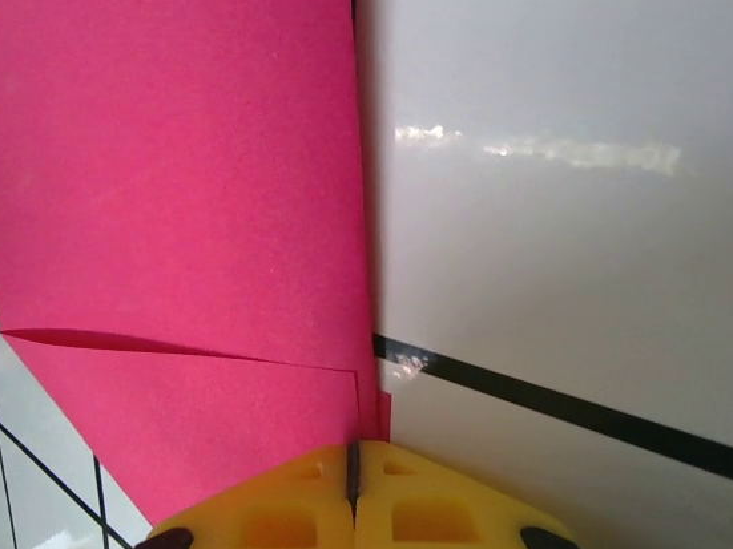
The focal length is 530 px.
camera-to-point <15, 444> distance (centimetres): 22.1
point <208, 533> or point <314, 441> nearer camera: point <208, 533>
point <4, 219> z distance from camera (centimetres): 12.1
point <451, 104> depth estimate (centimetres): 7.3
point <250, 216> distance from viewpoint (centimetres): 8.9
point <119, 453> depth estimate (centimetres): 12.9
